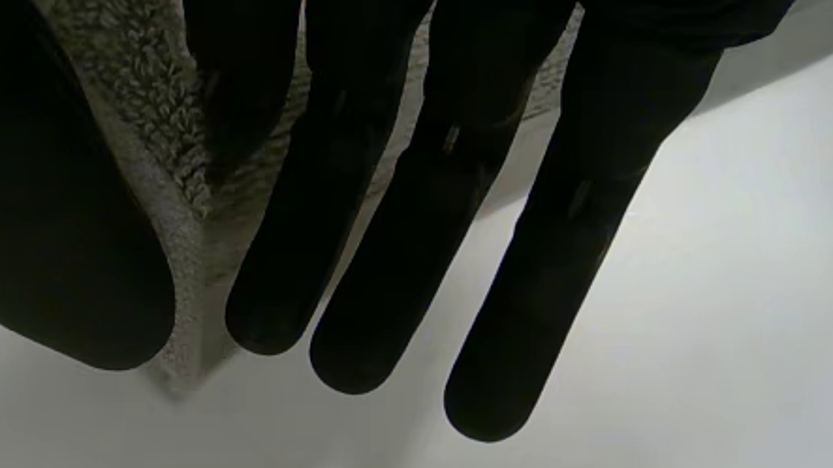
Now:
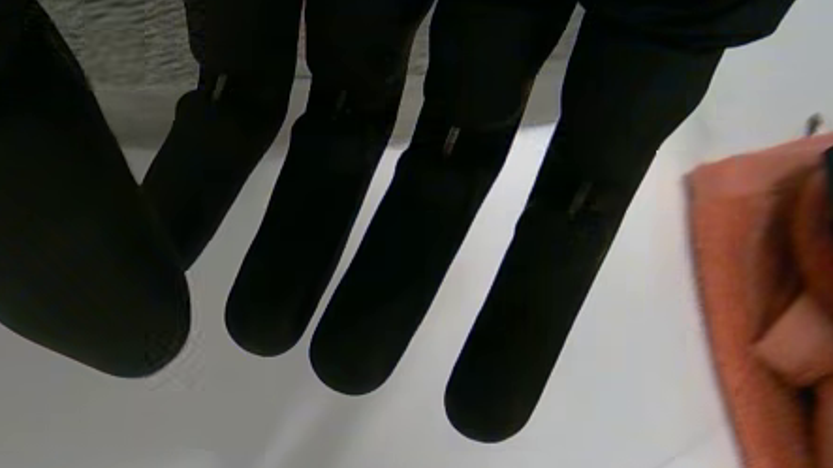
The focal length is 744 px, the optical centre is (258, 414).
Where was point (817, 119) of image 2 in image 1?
out of view
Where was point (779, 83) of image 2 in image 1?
out of view
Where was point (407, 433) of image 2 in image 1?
out of view
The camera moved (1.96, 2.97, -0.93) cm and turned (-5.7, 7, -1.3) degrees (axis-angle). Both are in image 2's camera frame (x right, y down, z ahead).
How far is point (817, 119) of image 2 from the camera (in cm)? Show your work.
Match in image 1: out of view, so can't triangulate
Estimated depth ≈ 33.1 cm
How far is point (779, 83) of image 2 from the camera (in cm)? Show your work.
Match in image 1: out of view, so can't triangulate
Estimated depth ≈ 32.3 cm
